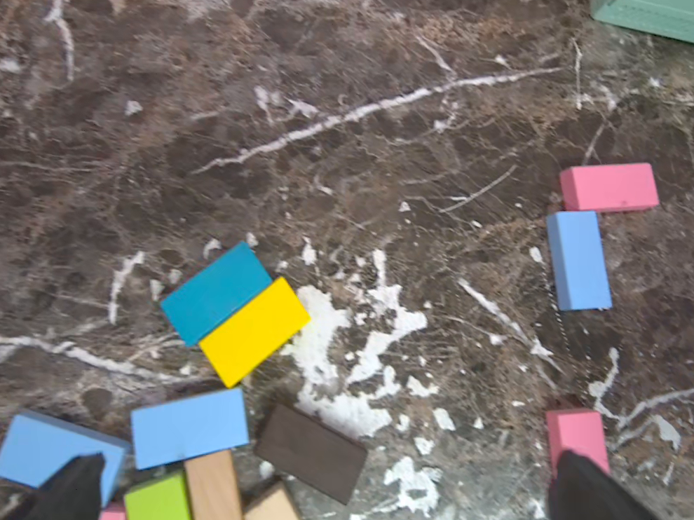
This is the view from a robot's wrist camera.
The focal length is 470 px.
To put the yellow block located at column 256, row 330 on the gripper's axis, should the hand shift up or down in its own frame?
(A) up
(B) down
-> B
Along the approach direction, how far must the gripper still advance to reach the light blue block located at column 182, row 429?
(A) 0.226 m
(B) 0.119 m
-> B
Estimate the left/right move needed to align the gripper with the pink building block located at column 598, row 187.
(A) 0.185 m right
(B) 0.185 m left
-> A
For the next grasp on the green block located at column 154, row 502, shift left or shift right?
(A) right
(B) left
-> B
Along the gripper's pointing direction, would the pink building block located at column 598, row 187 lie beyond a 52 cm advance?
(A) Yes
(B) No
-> B
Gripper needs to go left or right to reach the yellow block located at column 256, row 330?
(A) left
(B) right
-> A
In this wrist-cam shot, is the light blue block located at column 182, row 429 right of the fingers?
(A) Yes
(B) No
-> B
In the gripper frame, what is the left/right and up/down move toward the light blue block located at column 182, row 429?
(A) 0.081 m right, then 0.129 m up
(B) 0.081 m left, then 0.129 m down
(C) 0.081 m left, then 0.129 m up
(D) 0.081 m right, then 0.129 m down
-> B
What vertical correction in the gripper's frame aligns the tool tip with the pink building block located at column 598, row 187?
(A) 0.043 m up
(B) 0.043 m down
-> B
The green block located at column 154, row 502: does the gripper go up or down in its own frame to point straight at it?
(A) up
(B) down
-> B
